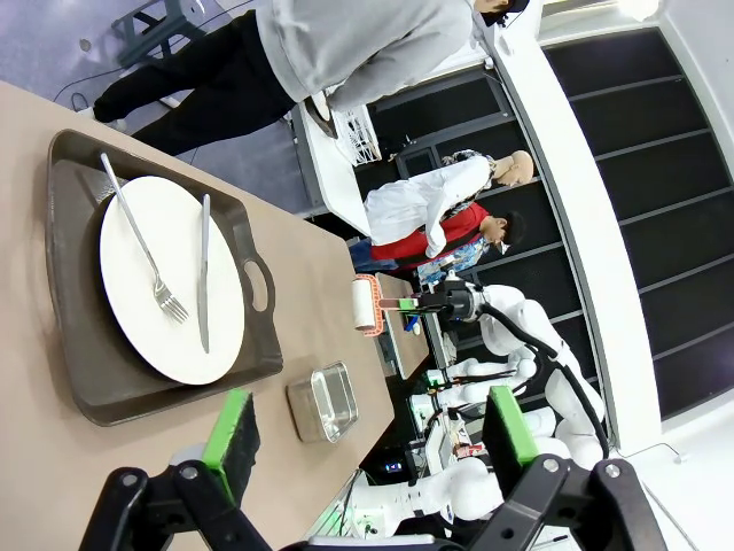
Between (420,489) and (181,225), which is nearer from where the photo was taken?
(181,225)

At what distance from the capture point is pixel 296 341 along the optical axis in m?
0.767

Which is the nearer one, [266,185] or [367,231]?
[367,231]

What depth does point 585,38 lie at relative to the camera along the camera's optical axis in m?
4.136

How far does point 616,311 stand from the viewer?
3.896m

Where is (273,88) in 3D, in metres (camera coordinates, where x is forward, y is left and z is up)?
(1.021, 0.249, 0.517)

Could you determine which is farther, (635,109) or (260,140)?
(635,109)

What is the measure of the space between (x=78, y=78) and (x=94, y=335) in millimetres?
1663

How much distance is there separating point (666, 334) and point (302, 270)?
4477mm

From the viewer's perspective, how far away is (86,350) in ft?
1.045

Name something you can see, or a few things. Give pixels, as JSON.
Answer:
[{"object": "shiny steel pan", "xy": [322, 402]}]

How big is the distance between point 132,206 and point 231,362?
0.750 feet

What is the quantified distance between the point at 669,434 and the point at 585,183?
2.941 m

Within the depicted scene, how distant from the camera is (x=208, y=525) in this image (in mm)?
80

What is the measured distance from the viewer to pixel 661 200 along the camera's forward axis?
12.489ft

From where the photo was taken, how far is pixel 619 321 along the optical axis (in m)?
3.874

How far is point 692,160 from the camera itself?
144.74 inches

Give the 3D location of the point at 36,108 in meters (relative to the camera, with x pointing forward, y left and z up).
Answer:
(0.303, 0.337, 0.177)
